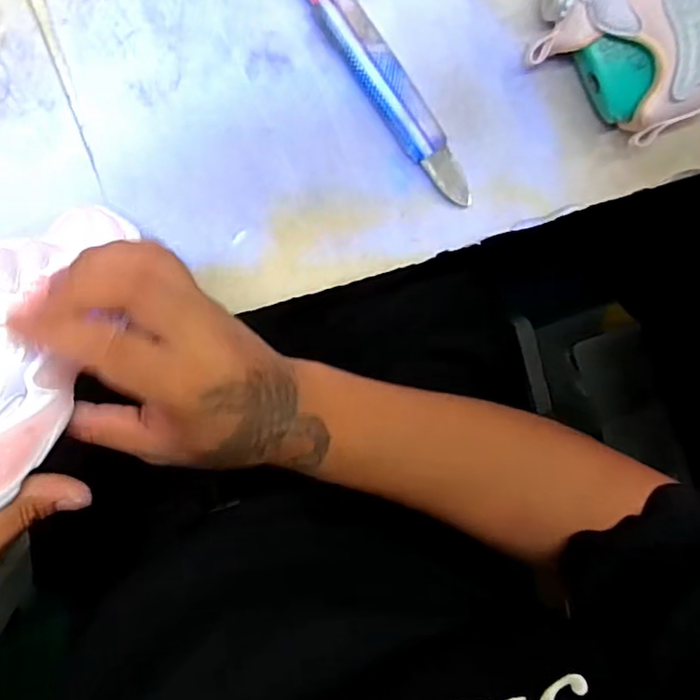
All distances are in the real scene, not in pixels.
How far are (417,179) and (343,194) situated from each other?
0.162 feet

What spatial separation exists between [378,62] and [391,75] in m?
0.011

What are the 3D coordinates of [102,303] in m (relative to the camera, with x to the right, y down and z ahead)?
(-0.111, -0.021, 0.263)

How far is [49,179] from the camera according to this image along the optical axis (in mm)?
371

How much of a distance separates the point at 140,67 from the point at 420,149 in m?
0.183

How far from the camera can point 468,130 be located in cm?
41.6

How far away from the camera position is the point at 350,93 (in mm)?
402

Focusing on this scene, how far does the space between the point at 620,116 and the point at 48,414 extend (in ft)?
1.215

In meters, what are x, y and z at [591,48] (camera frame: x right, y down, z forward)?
(0.139, -0.181, 0.393)

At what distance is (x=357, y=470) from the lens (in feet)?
1.145

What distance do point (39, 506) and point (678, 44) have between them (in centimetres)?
41.4

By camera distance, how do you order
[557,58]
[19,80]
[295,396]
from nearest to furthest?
[295,396]
[19,80]
[557,58]

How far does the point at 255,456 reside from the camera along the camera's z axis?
0.324 meters

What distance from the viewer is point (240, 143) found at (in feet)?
1.296

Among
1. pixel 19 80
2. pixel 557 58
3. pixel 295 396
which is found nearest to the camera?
pixel 295 396

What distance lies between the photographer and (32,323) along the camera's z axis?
0.258 m

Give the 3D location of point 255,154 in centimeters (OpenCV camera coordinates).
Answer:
(-6.4, -12.7, 39.8)

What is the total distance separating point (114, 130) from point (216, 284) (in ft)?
0.381

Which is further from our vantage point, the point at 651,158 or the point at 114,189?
the point at 651,158

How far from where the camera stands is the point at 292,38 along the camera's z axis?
0.390 m

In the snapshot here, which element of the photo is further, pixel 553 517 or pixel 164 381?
pixel 553 517

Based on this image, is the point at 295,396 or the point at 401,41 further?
the point at 401,41

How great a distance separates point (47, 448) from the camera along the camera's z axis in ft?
0.903
